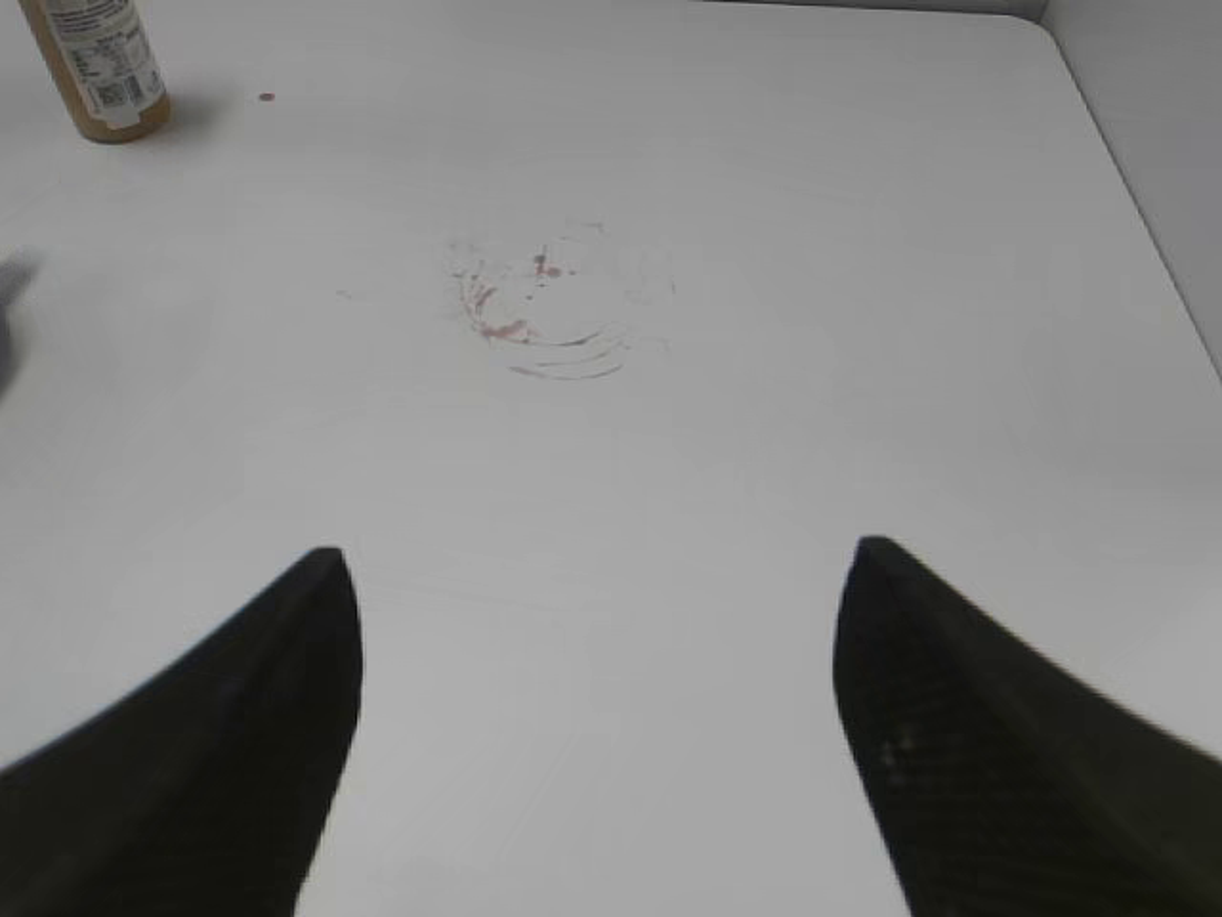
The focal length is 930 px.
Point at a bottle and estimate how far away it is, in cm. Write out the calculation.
Position in the image: (90, 39)
Edge pixels: (56, 80), (146, 38)
Size in pixels = sqrt((146 - 56)**2 + (80 - 38)**2) = 99 px
Physical size ~ 5.0 cm
Distance from the camera = focal length * physical size / size in pixels = 930 * 5.0 / 99 = 47.0 cm
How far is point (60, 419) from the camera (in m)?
0.389
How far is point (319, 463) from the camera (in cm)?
37.9
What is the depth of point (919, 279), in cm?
46.0
